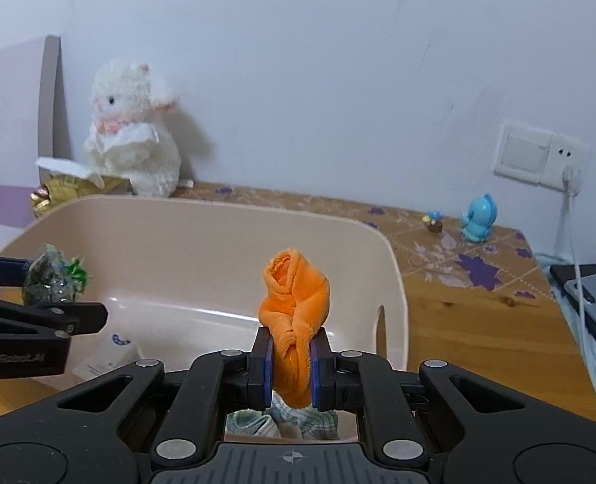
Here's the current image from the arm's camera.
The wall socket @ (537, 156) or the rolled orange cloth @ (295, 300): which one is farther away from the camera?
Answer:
wall socket
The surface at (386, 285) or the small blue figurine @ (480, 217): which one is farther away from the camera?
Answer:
small blue figurine @ (480, 217)
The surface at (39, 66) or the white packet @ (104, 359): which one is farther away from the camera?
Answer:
surface at (39, 66)
